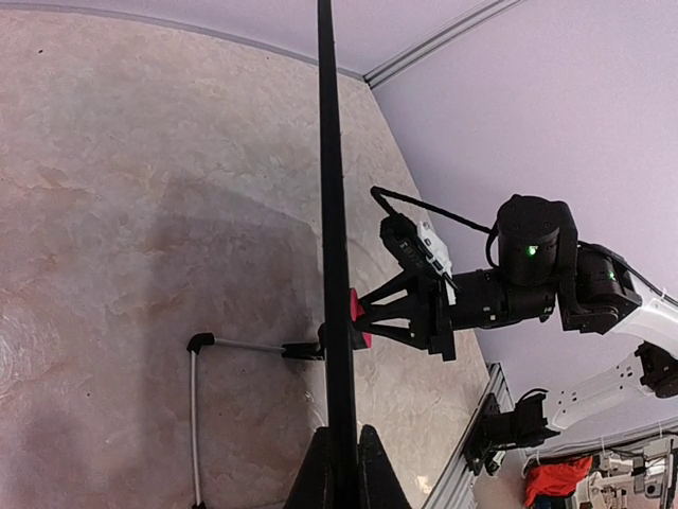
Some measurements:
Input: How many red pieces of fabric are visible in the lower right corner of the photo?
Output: There is one red piece of fabric.
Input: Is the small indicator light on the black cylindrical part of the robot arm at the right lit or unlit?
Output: Lit
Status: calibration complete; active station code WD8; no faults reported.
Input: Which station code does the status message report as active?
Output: WD8
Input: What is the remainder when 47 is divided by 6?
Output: The remainder is 5.
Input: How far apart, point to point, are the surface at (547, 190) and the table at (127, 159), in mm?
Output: 725 millimeters
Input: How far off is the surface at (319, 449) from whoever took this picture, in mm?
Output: 80 millimeters
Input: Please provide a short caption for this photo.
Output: Robot arm working above a marbled surface
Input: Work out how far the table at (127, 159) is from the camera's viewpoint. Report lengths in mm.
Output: 288 millimeters
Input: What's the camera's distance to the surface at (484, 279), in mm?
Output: 347 millimeters
